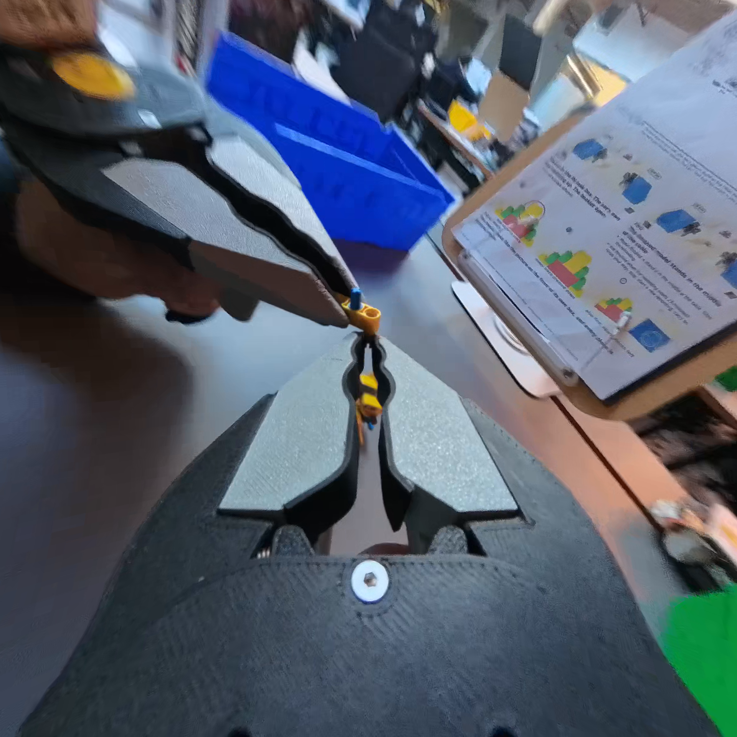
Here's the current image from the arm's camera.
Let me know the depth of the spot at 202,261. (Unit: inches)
Approx. 4.6 in.
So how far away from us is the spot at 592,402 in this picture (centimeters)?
Approx. 35.0 cm.
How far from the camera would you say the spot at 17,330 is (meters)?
Approx. 0.185 m.
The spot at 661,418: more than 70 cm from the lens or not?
Yes.
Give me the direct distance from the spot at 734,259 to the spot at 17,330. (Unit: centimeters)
Approx. 60.6 cm.
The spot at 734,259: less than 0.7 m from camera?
Yes.
